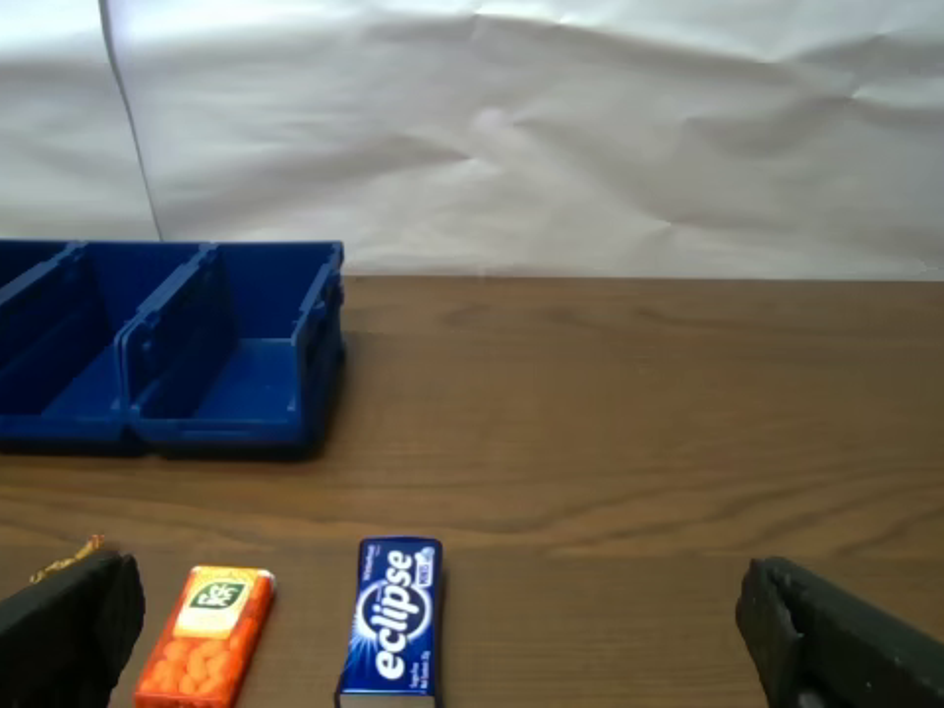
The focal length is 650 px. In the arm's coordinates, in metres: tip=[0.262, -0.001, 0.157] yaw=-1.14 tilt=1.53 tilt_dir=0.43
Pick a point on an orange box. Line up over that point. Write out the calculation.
Orange box: at (205, 634)
Going straight down, the gripper lands: below the picture
Offset right in the picture ≈ -0.101 m
Offset up in the picture ≈ 0.095 m
Picture right, in the arm's axes = (cos(yaw), sin(yaw)) = (cos(-1.14), sin(-1.14)) = (0.418, -0.909)
Picture up, in the arm's axes = (-sin(yaw), cos(yaw)) = (0.909, 0.418)
Move = offset right · picture right + offset up · picture up = -0.101 · (0.418, -0.909) + 0.095 · (0.909, 0.418) = (0.044, 0.132) m
Goal = tip + move = (0.262, -0.001) + (0.044, 0.132) = (0.306, 0.131) m
Length of the move = √(0.044² + 0.132²) = 0.139 m
Lined up before moving (within 0.02 m)? 0.139 ≥ 0.02, so no
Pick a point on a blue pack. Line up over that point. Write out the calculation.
Blue pack: at (388, 620)
Going straight down, the gripper lands: below the picture
Offset right in the picture ≈ -0.026 m
Offset up in the picture ≈ 0.098 m
Picture right, in the arm's axes = (cos(yaw), sin(yaw)) = (cos(-1.14), sin(-1.14)) = (0.418, -0.909)
Picture up, in the arm's axes = (-sin(yaw), cos(yaw)) = (0.909, 0.418)
Move = offset right · picture right + offset up · picture up = -0.026 · (0.418, -0.909) + 0.098 · (0.909, 0.418) = (0.078, 0.065) m
Goal = tip + move = (0.262, -0.001) + (0.078, 0.065) = (0.340, 0.064) m
Length of the move = √(0.078² + 0.065²) = 0.102 m
Lined up before moving (within 0.02 m)? 0.102 ≥ 0.02, so no
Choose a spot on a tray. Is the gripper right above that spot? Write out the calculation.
Tray: at (233, 374)
Going straight down, the gripper lands: below the picture
Offset right in the picture ≈ -0.157 m
Offset up in the picture ≈ 0.311 m
Picture right, in the arm's axes = (cos(yaw), sin(yaw)) = (cos(-1.14), sin(-1.14)) = (0.418, -0.909)
Picture up, in the arm's axes = (-sin(yaw), cos(yaw)) = (0.909, 0.418)
Move = offset right · picture right + offset up · picture up = -0.157 · (0.418, -0.909) + 0.311 · (0.909, 0.418) = (0.217, 0.273) m
Goal = tip + move = (0.262, -0.001) + (0.217, 0.273) = (0.479, 0.272) m
Length of the move = √(0.217² + 0.273²) = 0.349 m
Lined up (within 0.02 m)? 0.349 ≥ 0.02, so no
